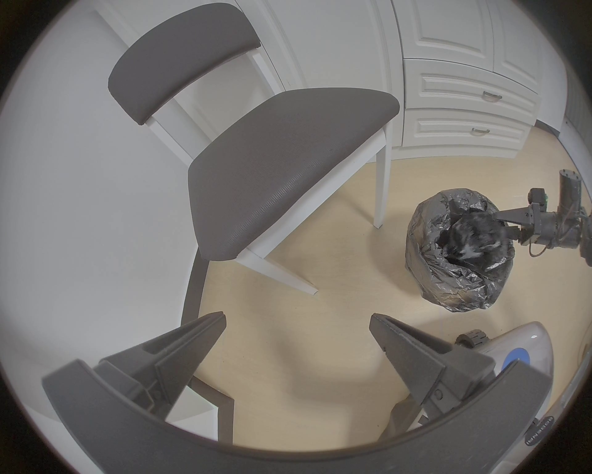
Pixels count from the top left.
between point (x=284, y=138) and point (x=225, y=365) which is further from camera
point (x=225, y=365)
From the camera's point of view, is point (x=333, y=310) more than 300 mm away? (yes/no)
yes
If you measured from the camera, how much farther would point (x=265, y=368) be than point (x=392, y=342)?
approximately 407 mm
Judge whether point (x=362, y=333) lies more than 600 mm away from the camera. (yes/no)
no
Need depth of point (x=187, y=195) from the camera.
approximately 710 mm
